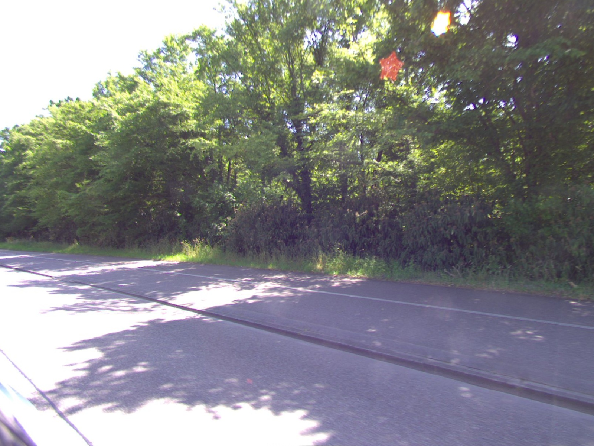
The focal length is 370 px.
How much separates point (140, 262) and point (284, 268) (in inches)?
346

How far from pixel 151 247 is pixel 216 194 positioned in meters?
7.86

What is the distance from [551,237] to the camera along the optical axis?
824 centimetres

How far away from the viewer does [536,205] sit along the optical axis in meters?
8.99

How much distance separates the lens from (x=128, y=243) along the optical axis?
83.2 ft

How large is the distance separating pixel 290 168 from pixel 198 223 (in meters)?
11.3

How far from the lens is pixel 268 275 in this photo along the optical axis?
11366 mm

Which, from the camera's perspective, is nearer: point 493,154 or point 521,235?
point 493,154

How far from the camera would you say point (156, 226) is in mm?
24706

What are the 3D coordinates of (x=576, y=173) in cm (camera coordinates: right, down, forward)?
(821, -140, 1048)

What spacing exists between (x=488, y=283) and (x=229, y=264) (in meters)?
9.31

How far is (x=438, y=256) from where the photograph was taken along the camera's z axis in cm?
1036

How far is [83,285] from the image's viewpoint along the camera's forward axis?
38.1 feet

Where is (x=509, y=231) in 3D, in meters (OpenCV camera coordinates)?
(6.34, 0.24, 10.75)

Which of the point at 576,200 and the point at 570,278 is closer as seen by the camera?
the point at 570,278

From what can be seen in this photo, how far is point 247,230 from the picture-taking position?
16828 millimetres

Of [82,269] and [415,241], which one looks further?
[82,269]

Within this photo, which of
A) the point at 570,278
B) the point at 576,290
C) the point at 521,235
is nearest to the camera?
the point at 576,290

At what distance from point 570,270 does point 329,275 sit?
19.1 ft

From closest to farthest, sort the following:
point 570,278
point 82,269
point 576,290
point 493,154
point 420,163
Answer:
1. point 576,290
2. point 570,278
3. point 493,154
4. point 420,163
5. point 82,269

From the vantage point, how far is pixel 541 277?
31.0 ft

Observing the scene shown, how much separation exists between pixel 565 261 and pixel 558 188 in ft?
6.43

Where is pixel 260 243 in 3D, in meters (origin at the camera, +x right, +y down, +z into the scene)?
(-1.43, 0.79, 14.94)
